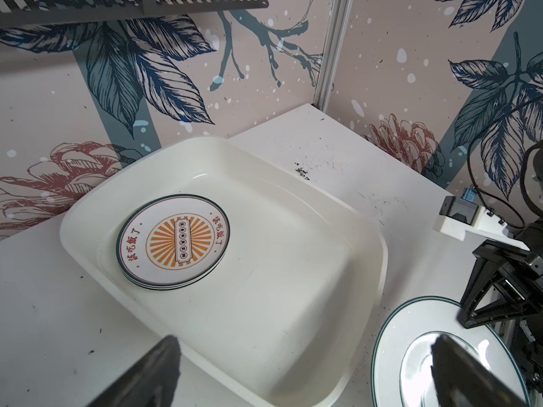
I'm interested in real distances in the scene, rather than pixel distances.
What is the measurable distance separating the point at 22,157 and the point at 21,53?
0.493ft

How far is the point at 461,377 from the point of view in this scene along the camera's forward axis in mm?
71

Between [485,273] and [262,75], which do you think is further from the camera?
[262,75]

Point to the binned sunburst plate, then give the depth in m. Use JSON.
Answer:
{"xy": [172, 241], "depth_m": 0.490}

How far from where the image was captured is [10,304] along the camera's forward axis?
42.6 centimetres

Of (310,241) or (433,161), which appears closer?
(310,241)

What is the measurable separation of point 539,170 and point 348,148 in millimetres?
534

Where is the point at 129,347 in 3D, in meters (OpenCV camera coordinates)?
(-0.197, 0.190, 0.396)

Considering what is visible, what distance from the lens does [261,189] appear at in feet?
1.870

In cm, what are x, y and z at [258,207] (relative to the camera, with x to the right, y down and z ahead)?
(-2.5, 0.8, 56.7)

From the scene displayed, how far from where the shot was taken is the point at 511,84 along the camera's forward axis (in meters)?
0.504

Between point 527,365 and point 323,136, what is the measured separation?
659 mm

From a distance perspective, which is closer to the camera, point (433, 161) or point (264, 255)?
point (264, 255)

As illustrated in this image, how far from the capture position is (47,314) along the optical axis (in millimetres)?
419

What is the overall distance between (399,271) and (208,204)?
1.332 feet

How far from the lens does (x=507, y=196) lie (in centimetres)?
61.2

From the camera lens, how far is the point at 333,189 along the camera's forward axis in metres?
0.630

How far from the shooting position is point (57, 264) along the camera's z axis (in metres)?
0.467
